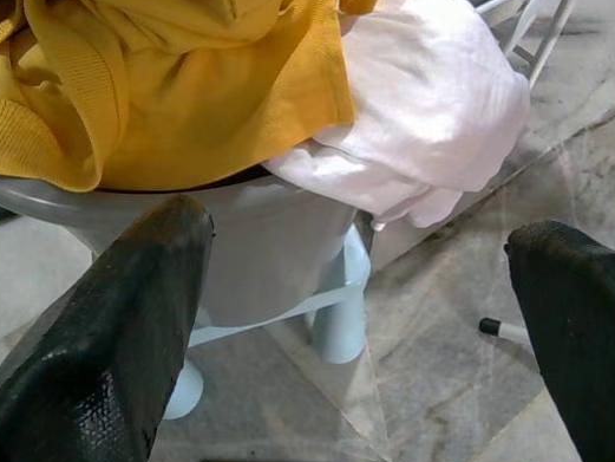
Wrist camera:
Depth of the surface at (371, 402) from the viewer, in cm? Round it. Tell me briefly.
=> Relative to the camera, the surface at (371, 402) sits at a depth of 76 cm.
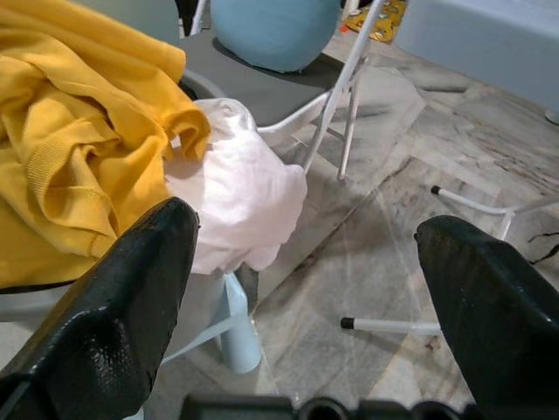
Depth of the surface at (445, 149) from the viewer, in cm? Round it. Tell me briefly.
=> Relative to the camera, the surface at (445, 149) sits at a depth of 126 cm.
